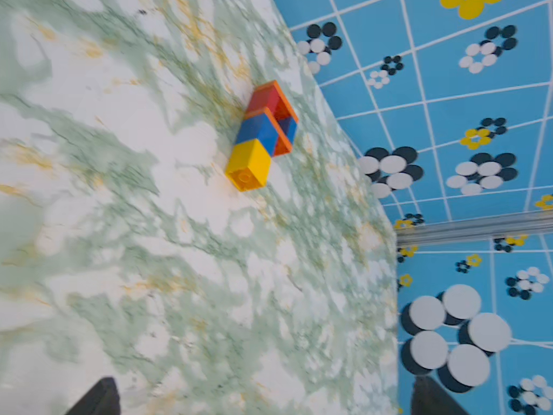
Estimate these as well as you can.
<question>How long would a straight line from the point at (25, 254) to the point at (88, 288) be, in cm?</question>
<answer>4.6 cm</answer>
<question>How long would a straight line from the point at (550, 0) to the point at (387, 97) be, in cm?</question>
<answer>26.6 cm</answer>
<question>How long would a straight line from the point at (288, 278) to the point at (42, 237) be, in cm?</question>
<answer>30.7 cm</answer>
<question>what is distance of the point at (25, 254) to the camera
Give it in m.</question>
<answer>0.205 m</answer>
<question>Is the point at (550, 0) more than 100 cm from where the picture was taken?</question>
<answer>Nope</answer>
